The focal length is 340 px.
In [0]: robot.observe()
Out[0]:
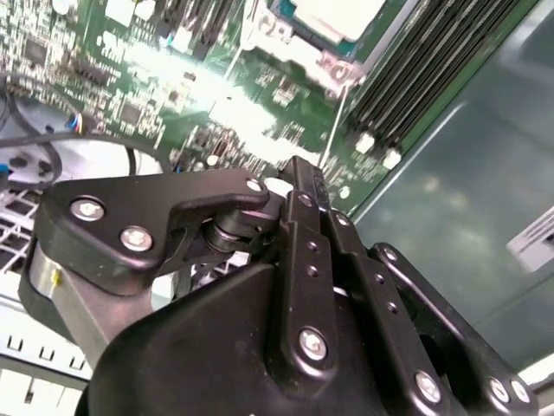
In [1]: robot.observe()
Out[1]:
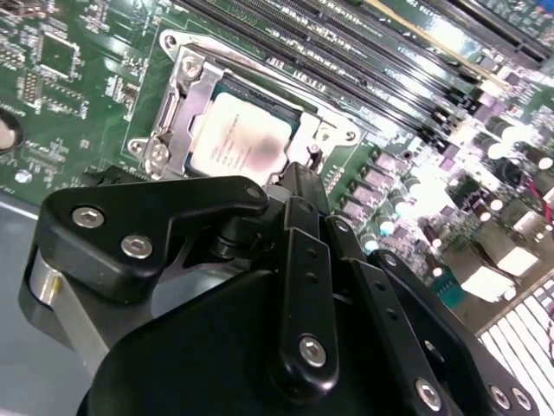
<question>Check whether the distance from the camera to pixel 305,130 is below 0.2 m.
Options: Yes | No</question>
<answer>Yes</answer>
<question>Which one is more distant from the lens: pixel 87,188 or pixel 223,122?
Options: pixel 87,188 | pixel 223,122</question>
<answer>pixel 223,122</answer>
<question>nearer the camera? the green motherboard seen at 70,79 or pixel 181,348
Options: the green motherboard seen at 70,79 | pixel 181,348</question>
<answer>pixel 181,348</answer>
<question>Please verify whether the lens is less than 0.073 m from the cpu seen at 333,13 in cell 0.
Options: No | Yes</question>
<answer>No</answer>
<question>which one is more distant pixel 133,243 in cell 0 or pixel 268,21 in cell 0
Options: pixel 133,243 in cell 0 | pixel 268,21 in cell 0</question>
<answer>pixel 268,21 in cell 0</answer>
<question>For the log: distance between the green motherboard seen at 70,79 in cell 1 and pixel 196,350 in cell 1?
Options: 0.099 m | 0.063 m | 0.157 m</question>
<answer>0.157 m</answer>
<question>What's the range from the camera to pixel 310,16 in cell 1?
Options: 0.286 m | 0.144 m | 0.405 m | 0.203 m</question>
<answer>0.144 m</answer>
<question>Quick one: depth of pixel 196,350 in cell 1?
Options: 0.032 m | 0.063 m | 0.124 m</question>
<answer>0.063 m</answer>
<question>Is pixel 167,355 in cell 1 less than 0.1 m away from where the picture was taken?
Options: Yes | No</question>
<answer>Yes</answer>
